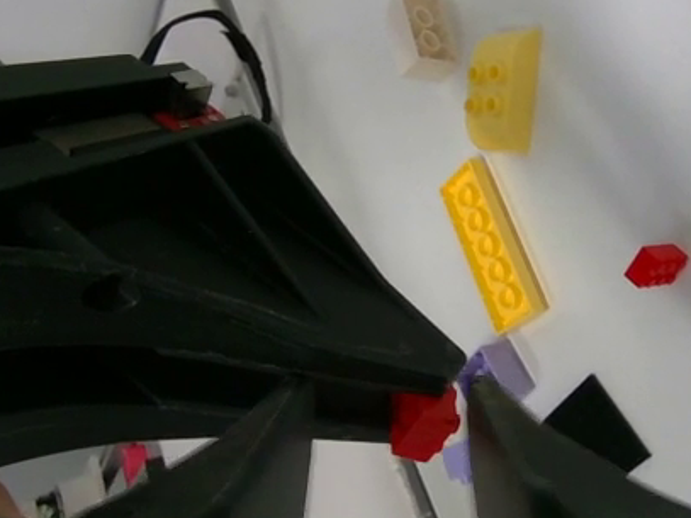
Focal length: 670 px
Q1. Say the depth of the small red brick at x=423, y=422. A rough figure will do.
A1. 151 mm.

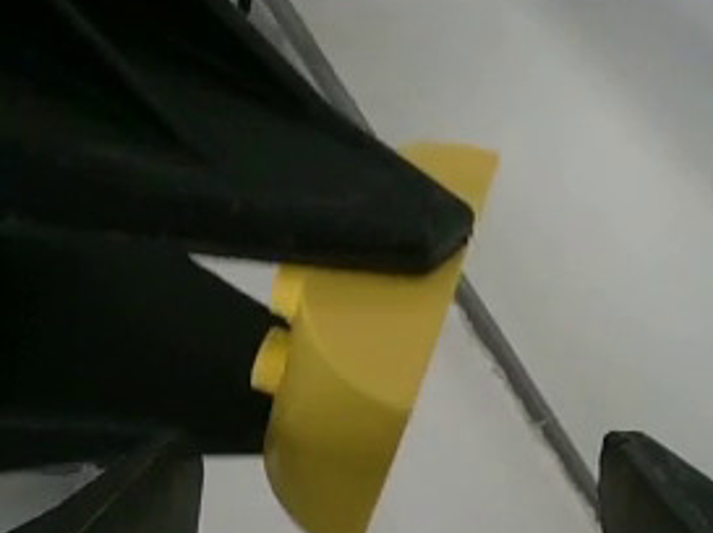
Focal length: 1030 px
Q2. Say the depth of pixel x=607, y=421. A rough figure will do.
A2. 443 mm.

